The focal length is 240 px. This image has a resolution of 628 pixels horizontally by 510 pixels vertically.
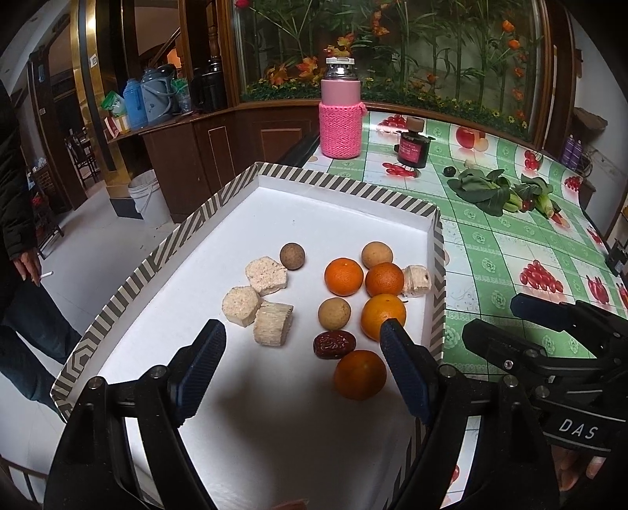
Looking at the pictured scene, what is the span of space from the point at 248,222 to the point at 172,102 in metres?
1.369

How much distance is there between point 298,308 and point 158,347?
0.116 meters

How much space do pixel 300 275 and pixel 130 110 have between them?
1639 millimetres

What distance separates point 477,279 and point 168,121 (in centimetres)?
152.1

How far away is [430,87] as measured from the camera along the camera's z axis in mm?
889

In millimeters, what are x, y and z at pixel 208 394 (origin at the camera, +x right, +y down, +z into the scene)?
(-63, 92, 135)

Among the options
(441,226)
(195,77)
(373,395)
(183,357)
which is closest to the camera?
(183,357)

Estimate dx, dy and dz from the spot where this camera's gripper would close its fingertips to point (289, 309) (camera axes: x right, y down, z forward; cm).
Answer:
(-0.9, -0.1, 2.5)

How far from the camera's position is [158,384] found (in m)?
0.060

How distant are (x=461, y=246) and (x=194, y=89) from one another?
4.747ft

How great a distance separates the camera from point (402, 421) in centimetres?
12.0

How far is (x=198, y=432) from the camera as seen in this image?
0.115 meters

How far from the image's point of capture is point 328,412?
12.8cm

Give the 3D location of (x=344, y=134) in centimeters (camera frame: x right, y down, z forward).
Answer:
(7.1, -21.0, 37.2)

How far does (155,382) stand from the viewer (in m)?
0.060

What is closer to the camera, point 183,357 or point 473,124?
point 183,357

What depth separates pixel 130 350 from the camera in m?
0.147

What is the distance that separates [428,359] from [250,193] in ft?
0.886

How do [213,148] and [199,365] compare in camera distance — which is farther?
[213,148]

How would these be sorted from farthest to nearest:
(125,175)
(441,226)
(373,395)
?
(125,175) > (441,226) > (373,395)

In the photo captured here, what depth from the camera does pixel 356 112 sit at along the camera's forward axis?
34.6cm

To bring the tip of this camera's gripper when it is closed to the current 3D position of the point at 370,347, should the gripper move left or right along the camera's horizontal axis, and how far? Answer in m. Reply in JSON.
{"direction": "right", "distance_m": 0.049}

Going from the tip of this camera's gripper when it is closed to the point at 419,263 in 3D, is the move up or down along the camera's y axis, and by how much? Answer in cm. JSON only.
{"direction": "up", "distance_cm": 2.9}

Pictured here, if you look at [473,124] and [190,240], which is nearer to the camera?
[190,240]

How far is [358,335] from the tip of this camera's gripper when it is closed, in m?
0.058

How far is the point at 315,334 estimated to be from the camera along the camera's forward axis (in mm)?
169

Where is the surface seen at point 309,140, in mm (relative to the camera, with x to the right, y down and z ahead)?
(14, -249, 471)
